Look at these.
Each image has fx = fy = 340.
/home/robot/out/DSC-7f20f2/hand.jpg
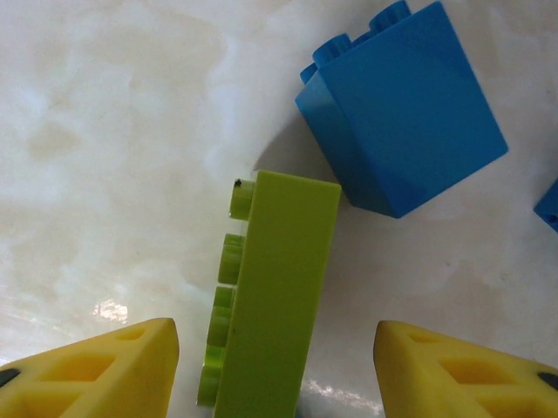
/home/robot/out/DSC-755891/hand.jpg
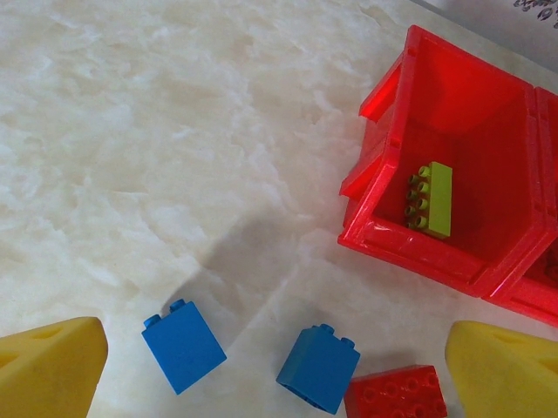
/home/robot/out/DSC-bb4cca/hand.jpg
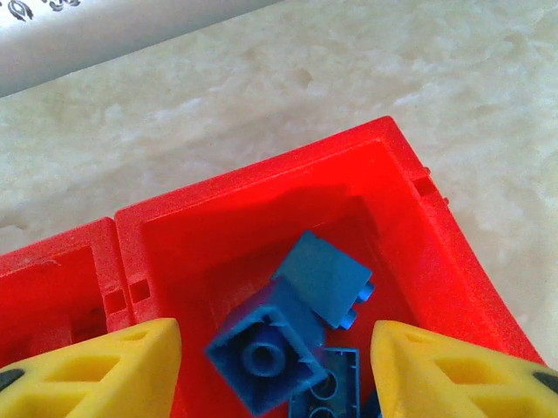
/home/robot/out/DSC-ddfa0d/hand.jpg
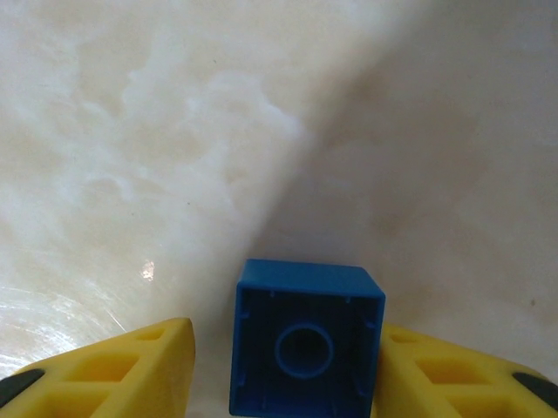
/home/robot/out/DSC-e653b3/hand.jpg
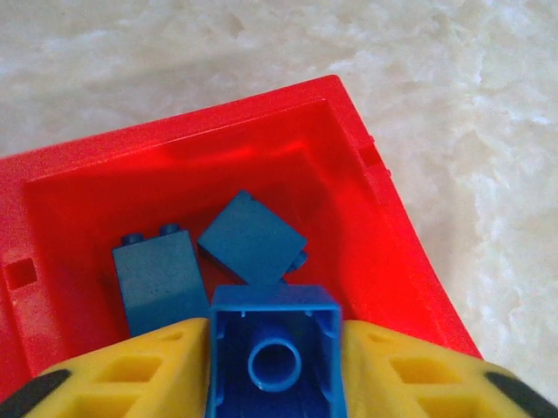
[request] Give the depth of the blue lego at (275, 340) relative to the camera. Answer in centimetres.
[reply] 8.0 cm
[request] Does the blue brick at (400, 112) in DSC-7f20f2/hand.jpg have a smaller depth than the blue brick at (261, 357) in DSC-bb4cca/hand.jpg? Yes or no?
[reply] yes
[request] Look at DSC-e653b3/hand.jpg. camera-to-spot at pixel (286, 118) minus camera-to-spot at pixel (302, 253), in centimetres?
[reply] -3.1 cm
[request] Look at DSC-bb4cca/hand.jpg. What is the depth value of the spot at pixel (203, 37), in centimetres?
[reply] 27.5 cm
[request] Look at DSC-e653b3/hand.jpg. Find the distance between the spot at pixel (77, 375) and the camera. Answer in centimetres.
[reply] 6.2 cm
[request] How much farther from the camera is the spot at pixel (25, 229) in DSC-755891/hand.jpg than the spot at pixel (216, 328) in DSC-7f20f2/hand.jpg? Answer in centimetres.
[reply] 13.8 cm
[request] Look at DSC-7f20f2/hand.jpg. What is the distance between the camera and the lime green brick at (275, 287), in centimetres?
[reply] 7.6 cm
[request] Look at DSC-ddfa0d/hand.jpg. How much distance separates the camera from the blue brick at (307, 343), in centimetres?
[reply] 8.5 cm
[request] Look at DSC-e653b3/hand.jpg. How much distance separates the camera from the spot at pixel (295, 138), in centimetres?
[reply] 13.7 cm
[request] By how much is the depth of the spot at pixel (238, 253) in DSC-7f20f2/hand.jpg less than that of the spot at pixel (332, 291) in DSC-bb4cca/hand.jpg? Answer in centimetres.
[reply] 8.0 cm
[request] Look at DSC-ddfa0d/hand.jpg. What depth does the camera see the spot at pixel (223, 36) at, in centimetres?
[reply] 8.8 cm
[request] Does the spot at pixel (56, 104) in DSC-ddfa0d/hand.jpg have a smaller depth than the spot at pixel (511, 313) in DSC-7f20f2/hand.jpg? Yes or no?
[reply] yes
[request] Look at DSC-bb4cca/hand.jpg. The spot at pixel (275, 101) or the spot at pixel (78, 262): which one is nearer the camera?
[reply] the spot at pixel (78, 262)
